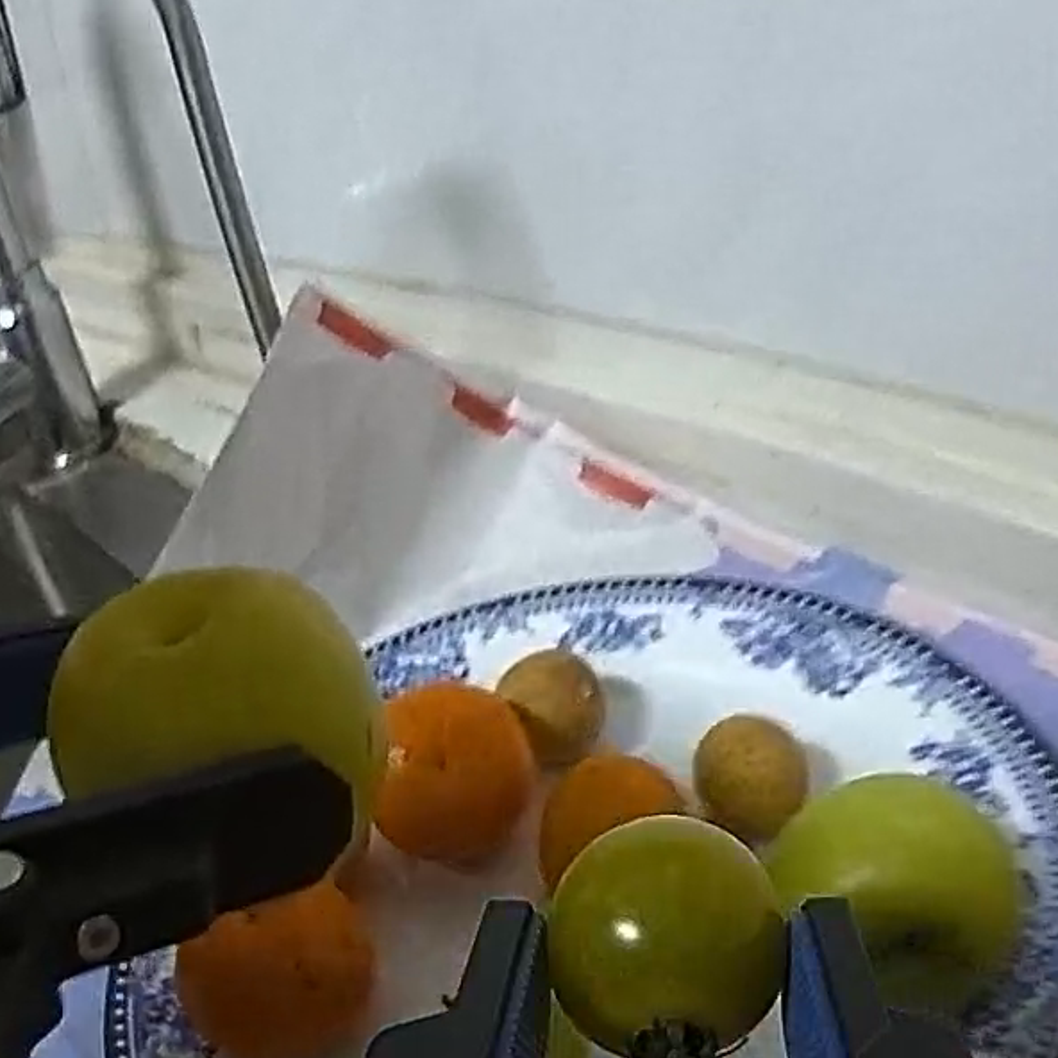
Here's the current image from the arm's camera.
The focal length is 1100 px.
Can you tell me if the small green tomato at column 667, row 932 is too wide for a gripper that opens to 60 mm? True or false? false
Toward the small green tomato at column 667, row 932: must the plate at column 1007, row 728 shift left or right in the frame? left
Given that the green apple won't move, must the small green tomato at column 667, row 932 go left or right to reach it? right
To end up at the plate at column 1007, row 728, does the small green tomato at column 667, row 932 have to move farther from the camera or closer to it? farther
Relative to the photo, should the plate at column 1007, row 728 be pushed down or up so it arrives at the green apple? down
